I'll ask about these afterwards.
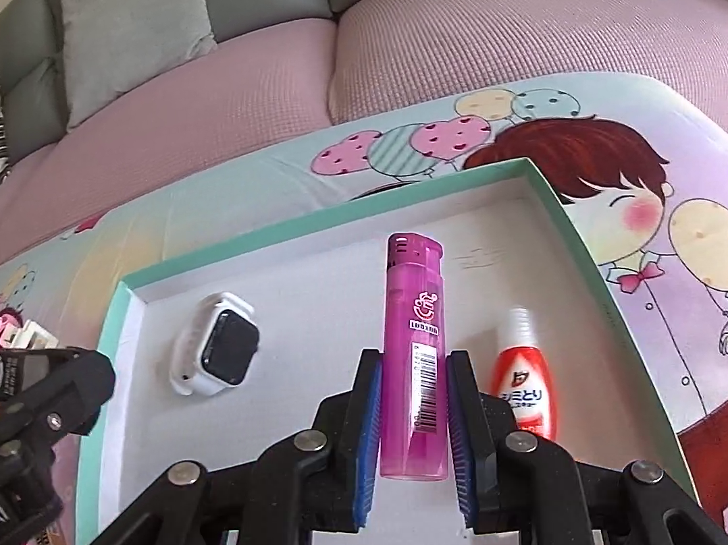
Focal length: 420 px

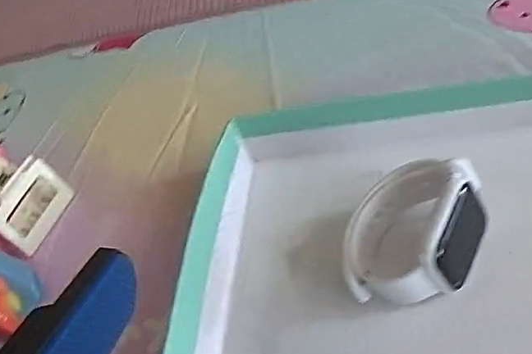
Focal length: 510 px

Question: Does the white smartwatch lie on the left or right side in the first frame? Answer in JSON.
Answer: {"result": "left"}

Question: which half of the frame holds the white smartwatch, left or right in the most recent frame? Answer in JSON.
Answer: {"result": "right"}

